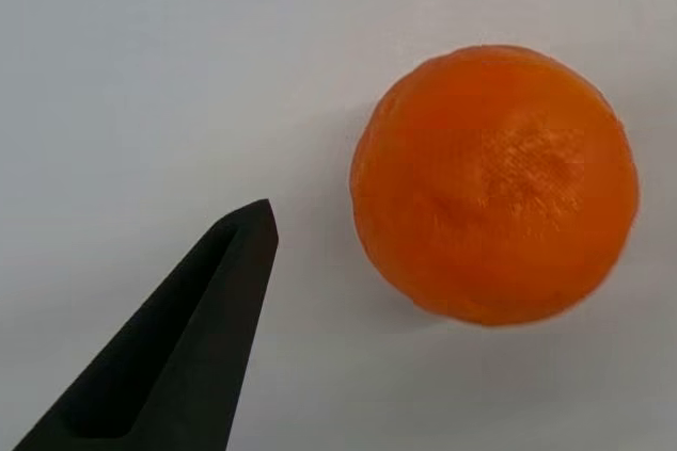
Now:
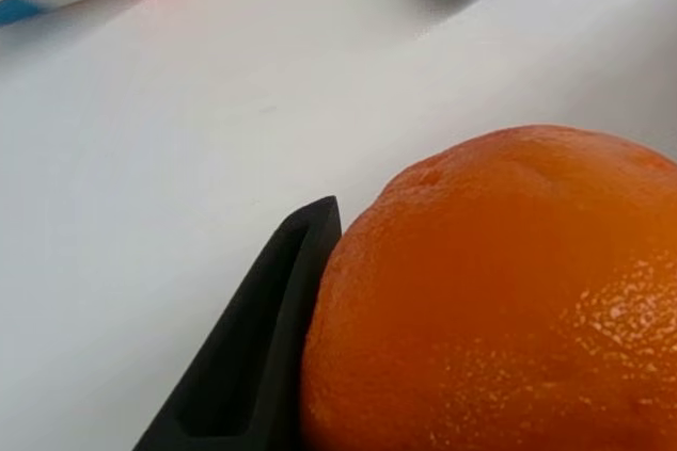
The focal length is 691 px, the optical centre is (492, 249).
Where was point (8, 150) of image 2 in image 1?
out of view
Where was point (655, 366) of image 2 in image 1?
moved
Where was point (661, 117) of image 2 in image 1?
out of view
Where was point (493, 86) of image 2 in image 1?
out of view
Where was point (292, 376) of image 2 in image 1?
on the gripper
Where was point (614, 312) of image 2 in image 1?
moved
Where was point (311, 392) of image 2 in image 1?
on the gripper
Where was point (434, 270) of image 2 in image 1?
moved
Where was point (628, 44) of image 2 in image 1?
out of view
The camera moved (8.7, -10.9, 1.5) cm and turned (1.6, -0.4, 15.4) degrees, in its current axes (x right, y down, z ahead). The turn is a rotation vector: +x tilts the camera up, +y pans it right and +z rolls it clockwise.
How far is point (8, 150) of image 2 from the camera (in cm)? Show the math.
Same point in image 1: out of view, so can't triangulate
Estimated depth: about 18.6 cm
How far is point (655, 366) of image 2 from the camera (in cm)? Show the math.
Same point in image 1: it moved, so can't triangulate
Estimated depth: about 6.9 cm
